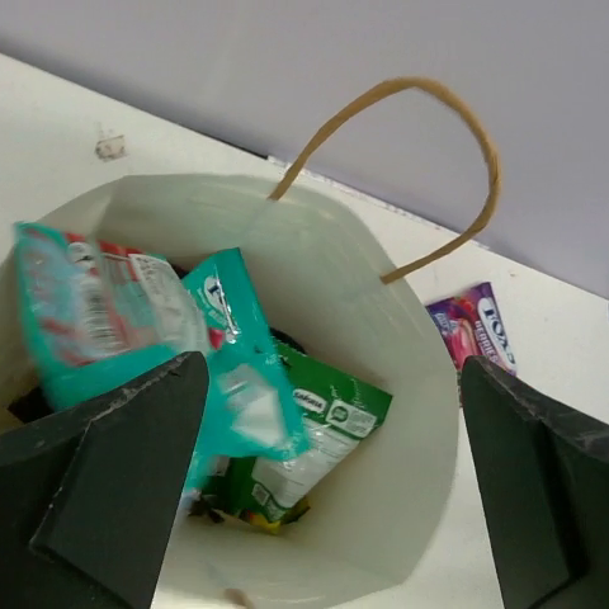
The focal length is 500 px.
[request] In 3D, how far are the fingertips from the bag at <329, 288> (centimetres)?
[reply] 15.3 centimetres
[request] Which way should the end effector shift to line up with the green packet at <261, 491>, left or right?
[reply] left
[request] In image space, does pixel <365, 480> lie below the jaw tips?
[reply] yes
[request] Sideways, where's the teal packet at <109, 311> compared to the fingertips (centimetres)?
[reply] left 9.4 centimetres
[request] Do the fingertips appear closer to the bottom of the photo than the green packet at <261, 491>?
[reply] no
